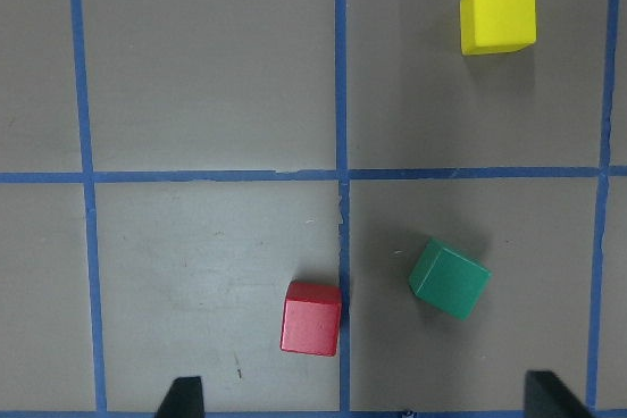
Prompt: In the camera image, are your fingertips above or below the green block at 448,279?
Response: below

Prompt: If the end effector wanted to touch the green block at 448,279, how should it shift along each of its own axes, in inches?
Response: 3.8 right / 1.8 down / 11.2 forward

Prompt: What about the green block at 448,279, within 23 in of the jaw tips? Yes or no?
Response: yes

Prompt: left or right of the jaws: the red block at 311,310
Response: left

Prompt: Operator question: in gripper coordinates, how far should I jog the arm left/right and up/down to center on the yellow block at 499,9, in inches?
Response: 5.1 right / 7.0 up

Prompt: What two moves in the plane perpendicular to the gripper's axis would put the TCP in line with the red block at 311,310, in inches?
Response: 0.8 left / 2.9 down

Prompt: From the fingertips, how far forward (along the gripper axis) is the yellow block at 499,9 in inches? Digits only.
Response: 11.3

